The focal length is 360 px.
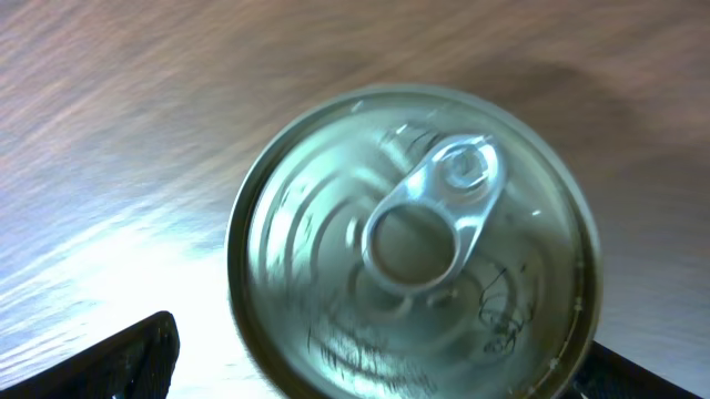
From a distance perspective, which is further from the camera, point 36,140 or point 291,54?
point 36,140

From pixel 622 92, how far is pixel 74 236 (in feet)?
0.602

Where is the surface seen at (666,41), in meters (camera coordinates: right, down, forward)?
(0.078, -0.039, 0.088)

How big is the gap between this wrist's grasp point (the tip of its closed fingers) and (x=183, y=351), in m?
0.068

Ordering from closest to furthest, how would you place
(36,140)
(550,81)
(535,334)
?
(535,334) → (550,81) → (36,140)

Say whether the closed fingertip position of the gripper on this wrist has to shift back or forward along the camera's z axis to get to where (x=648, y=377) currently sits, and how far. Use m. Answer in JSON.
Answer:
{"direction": "back", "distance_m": 0.033}

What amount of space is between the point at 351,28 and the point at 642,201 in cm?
9.2

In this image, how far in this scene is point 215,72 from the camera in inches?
4.63

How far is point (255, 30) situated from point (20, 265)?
0.431ft

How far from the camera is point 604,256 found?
0.093 meters

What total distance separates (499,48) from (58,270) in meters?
0.172

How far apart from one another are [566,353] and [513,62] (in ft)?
0.238

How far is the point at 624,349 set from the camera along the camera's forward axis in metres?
0.093

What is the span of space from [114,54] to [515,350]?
0.154 meters

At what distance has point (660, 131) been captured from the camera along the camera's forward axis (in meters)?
0.089

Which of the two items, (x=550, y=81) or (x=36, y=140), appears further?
(x=36, y=140)

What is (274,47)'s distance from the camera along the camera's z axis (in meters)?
0.113

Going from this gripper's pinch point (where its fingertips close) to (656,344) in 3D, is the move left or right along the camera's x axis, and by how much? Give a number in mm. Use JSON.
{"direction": "right", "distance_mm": 78}

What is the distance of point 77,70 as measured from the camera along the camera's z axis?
0.131 meters

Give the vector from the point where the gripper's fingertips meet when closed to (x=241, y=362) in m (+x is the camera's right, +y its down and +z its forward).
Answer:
(-0.037, 0.020, 0.024)

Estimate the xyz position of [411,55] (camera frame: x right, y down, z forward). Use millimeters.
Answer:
(17, -41, 103)

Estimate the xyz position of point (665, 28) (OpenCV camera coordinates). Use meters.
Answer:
(0.078, -0.042, 0.088)

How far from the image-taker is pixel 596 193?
9.3cm

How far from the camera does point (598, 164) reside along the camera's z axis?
0.093 meters

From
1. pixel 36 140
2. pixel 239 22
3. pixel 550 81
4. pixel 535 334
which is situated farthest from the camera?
pixel 36 140

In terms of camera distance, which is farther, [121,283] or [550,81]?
[121,283]

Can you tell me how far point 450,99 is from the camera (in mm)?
81
